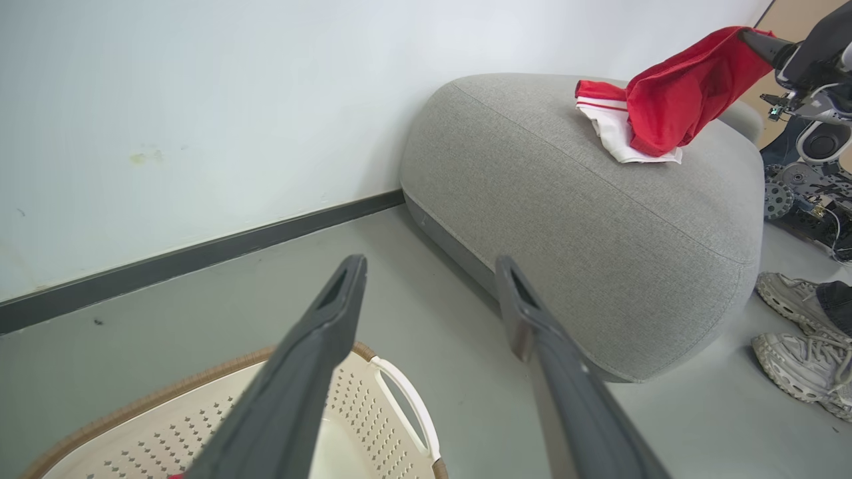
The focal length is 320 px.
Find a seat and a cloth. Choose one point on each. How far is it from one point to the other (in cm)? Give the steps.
Seat: at (566, 200), depth ~ 42.0 cm
Cloth: at (666, 100), depth ~ 39.5 cm
Offset across the image ~ 17.4 cm
Depth offset = 42.0 - 39.5 = 2.5 cm
Distance = sqrt(offset across the image**2 + depth offset**2) = sqrt(17.4**2 + 2.5**2) = 17.6 cm
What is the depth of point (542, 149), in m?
0.435
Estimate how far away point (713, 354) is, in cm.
69.5
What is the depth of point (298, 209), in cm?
56.5
